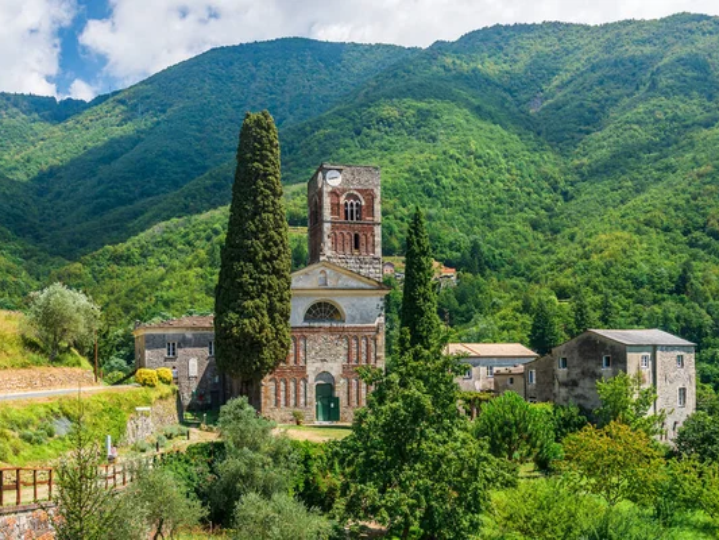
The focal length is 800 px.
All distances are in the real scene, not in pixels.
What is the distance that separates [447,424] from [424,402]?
161 cm

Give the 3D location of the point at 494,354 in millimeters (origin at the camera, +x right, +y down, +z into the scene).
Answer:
(10799, 6750, 63809)

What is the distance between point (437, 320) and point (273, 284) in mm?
9342

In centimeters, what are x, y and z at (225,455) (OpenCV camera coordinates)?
(-515, 715, 3083)

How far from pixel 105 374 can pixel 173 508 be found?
3560 centimetres

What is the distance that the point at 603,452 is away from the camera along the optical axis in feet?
110

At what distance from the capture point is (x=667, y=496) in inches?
1344

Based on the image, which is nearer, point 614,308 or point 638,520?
point 638,520

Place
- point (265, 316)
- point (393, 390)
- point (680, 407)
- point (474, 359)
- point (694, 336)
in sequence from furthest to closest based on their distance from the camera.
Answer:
point (694, 336) > point (474, 359) > point (680, 407) > point (265, 316) > point (393, 390)

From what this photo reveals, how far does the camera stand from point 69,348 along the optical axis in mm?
37628

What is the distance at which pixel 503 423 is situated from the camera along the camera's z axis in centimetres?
3956

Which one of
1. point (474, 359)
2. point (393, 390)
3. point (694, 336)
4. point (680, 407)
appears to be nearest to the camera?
point (393, 390)

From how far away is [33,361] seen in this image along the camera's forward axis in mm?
34005

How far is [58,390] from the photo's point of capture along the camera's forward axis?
3207 cm

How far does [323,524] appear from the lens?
79.9 feet

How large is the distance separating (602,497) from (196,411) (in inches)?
945

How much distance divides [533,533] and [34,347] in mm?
22771

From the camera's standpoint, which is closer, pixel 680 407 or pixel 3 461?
pixel 3 461

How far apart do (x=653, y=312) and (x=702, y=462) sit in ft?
126

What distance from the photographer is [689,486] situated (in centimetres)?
3359

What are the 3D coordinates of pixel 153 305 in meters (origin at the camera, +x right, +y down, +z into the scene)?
(-19.89, 3.45, 77.13)

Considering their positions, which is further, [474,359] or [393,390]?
[474,359]

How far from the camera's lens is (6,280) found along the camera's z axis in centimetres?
7588
